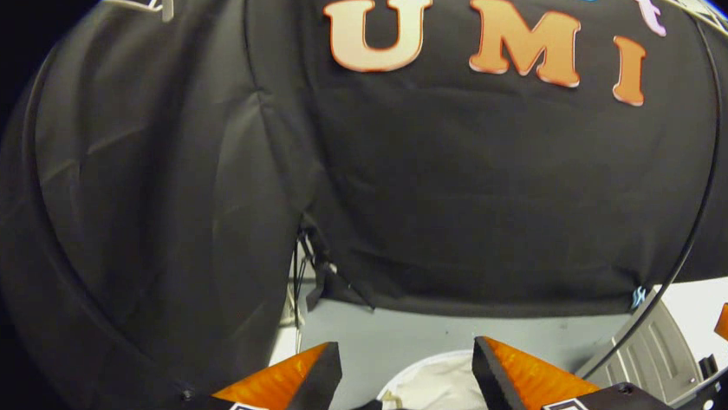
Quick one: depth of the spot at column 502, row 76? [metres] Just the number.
0.629
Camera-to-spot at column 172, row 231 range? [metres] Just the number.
0.603
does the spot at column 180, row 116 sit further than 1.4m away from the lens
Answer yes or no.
no
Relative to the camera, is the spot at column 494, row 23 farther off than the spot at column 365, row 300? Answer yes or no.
no
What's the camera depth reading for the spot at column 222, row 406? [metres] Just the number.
0.062
